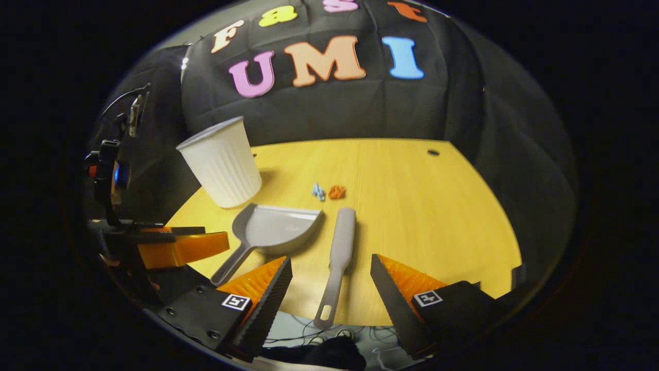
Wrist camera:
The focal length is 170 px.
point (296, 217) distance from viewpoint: 37.1 centimeters
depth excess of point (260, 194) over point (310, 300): 25.2 centimeters
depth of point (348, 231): 26.2 centimeters
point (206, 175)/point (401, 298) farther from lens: point (206, 175)
